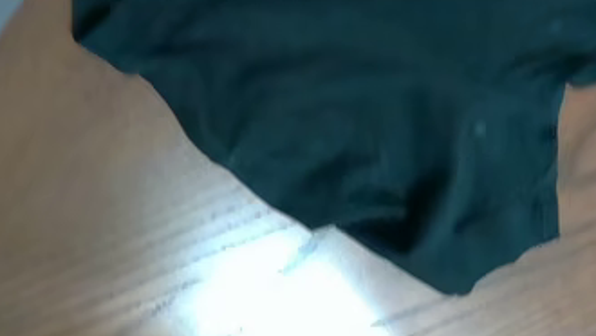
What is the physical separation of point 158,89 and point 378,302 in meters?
0.163

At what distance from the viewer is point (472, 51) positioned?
1.003 feet

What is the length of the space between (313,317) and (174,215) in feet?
0.309

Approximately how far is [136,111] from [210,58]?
0.141 feet

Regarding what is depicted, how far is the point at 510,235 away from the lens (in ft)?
1.073

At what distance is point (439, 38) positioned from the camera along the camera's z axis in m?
0.301

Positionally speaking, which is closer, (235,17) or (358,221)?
(235,17)

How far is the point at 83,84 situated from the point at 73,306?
0.112 metres

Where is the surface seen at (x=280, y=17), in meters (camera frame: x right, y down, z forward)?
(-0.009, -0.070, 0.281)

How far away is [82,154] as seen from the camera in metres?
0.274

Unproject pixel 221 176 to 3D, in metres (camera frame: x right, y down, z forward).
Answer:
(-0.039, 0.004, 0.291)

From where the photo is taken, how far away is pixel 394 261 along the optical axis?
1.022 feet

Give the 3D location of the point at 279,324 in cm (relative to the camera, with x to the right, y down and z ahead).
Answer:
(-1.1, 8.4, 31.3)

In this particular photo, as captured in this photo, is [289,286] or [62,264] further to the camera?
[289,286]

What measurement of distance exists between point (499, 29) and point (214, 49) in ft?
0.464

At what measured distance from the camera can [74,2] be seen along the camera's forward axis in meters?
0.261

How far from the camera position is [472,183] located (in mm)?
316

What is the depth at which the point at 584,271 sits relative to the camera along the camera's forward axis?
0.348m

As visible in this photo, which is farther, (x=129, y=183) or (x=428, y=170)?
(x=428, y=170)

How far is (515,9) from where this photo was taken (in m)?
0.306

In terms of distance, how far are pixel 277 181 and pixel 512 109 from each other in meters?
0.126
